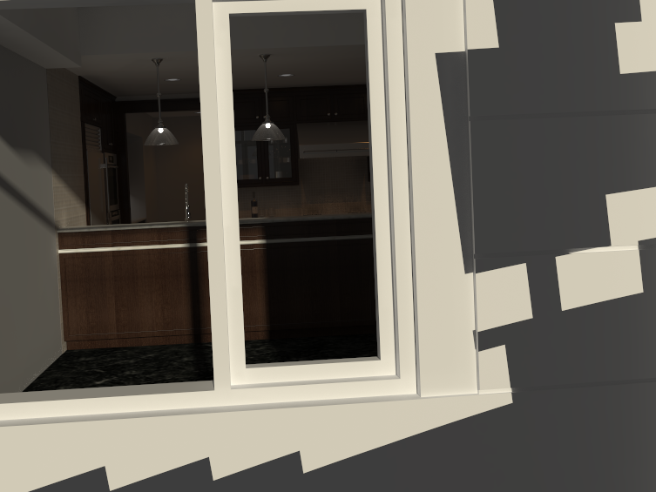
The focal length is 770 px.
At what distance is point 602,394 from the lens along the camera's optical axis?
124 inches

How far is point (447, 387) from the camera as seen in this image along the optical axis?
3.09 meters

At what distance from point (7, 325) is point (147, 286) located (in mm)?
1685

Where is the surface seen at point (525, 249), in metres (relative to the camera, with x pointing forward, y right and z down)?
(3.06, 0.77, 0.01)

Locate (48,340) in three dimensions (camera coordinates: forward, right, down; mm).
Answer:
(6246, -2296, 773)

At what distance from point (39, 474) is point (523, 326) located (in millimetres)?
1935

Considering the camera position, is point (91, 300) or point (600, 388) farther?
point (91, 300)

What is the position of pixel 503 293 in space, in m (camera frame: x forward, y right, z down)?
(3.06, 0.68, 0.18)

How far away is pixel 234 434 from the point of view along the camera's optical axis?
2.97 metres

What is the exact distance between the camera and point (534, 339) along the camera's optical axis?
10.1 feet

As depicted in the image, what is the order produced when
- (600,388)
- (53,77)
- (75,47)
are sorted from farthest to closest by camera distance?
(53,77) → (75,47) → (600,388)

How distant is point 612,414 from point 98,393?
80.4 inches

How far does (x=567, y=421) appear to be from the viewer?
3.15 meters

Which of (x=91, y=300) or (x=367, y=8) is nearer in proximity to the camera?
(x=367, y=8)

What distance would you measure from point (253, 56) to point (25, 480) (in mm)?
4924

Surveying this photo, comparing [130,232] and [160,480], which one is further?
[130,232]

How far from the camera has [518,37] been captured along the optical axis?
117 inches

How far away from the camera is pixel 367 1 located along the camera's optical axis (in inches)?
119

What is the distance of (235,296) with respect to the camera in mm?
3067

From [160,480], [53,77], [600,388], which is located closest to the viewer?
[160,480]

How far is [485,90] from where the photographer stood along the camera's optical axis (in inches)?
117

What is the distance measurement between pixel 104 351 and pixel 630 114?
16.5 feet

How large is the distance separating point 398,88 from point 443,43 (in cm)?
24
